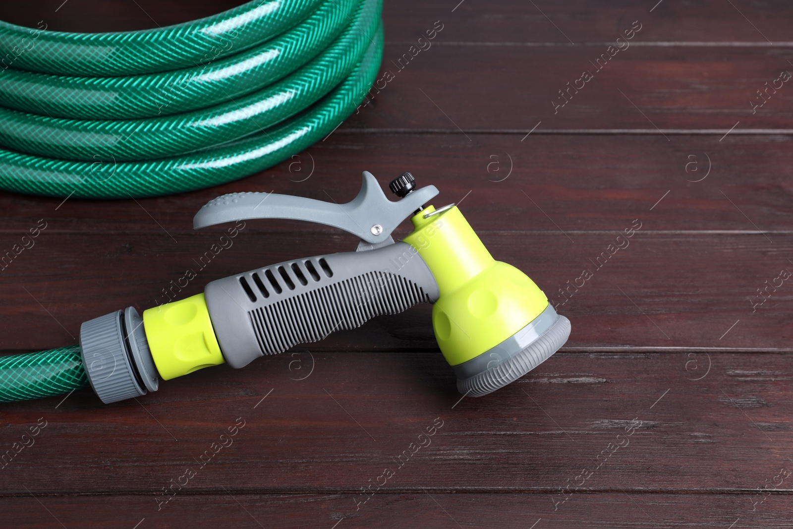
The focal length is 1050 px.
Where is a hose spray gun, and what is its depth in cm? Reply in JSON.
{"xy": [338, 299], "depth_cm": 43.4}
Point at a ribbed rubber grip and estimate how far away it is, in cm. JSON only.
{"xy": [332, 309], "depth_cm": 43.4}
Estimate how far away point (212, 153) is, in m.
0.546
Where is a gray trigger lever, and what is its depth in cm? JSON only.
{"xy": [340, 215], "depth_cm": 44.9}
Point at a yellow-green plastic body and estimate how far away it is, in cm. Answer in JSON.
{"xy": [472, 286], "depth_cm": 43.6}
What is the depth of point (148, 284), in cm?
50.3
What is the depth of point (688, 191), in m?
0.565
